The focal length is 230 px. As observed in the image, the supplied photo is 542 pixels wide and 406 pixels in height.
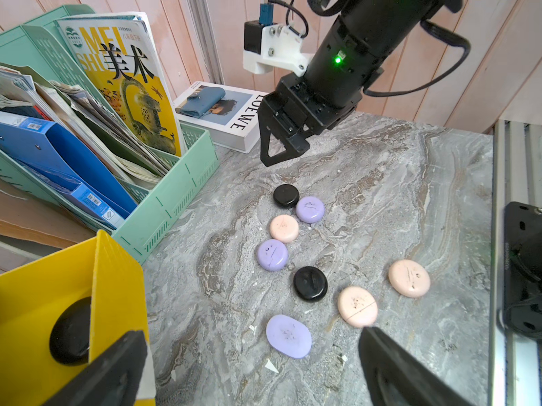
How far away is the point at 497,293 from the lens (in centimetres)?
32.9

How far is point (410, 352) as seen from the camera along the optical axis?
0.297m

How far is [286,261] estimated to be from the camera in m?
0.360

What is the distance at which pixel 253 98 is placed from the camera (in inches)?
22.70

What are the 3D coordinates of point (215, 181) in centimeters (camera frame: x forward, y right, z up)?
(48.4, -12.2, 4.2)

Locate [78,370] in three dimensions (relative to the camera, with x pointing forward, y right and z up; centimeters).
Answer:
(16.3, -15.1, -12.3)

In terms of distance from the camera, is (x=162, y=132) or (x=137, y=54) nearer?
(x=137, y=54)

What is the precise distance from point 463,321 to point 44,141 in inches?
21.88

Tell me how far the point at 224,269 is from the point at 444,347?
0.308m

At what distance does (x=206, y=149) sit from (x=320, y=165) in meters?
0.237

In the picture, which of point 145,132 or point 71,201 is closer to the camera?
point 71,201

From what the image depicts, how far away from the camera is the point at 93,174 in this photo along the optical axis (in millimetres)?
306

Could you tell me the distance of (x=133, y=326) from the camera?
0.163 m

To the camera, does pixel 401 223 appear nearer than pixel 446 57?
Yes

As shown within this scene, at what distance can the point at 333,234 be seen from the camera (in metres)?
0.397

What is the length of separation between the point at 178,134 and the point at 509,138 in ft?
2.127

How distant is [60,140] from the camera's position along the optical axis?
25.8 cm
